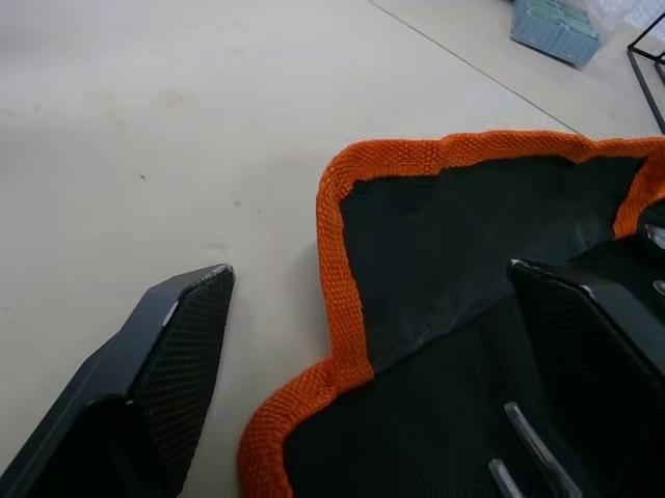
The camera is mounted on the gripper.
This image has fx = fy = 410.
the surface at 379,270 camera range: 4.3 inches
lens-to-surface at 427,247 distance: 4.6 inches
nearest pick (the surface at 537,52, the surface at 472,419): the surface at 472,419
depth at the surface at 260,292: 4.2 inches
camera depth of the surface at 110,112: 5.1 inches
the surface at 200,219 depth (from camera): 4.5 inches
